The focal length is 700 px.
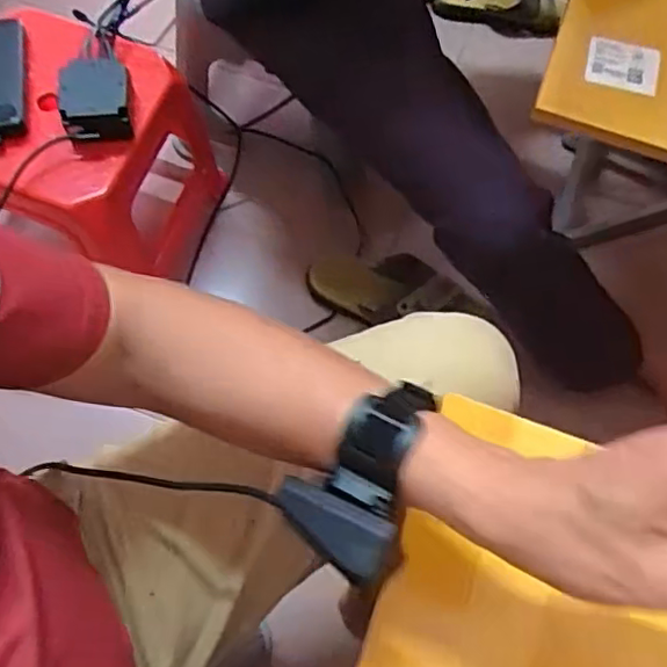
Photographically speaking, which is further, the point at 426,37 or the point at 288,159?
the point at 288,159

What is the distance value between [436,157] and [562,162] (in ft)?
1.677

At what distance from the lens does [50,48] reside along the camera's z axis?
90.1 centimetres

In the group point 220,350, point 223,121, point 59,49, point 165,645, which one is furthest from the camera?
point 223,121

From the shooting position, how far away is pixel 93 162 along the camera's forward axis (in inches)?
31.66

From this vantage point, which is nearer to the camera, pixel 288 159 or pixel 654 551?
pixel 654 551

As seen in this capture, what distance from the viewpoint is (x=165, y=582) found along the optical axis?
1.588 ft

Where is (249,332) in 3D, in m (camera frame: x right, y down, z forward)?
(-0.045, -0.001, 0.375)

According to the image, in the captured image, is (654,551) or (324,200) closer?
(654,551)

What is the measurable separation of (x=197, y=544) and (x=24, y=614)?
0.534 ft

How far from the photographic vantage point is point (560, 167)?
3.882ft

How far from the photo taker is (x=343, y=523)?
13.37 inches

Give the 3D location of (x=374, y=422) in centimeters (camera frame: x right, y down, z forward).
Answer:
(2.0, 4.5, 34.7)

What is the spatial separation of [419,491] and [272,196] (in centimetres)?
80.9

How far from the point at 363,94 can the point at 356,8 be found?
0.278ft

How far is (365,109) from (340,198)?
254mm

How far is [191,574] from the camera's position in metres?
0.486

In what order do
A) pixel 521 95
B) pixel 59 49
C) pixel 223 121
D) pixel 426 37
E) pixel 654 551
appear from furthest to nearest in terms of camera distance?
pixel 521 95 → pixel 223 121 → pixel 59 49 → pixel 426 37 → pixel 654 551

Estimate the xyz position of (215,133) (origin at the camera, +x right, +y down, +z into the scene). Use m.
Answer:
(-0.174, -0.292, 1.028)

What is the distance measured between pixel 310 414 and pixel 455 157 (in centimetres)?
46.9

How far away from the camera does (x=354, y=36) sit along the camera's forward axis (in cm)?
76.7

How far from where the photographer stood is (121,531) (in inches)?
19.05

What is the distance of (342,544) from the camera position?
337 mm
